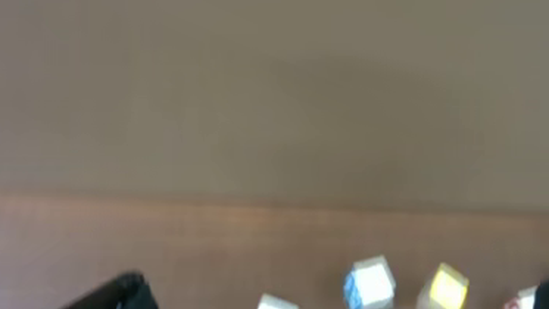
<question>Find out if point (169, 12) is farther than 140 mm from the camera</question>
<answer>yes</answer>
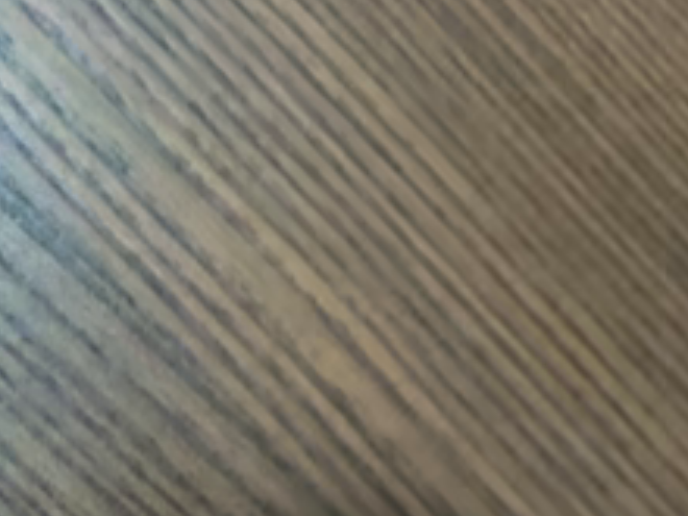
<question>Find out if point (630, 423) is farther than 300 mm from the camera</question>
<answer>no</answer>
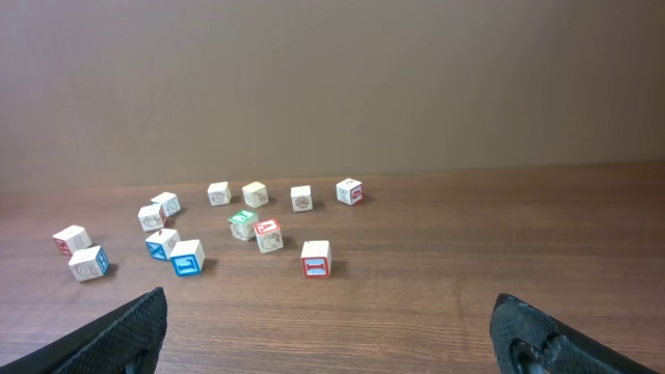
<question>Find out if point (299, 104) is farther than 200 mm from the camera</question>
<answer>yes</answer>
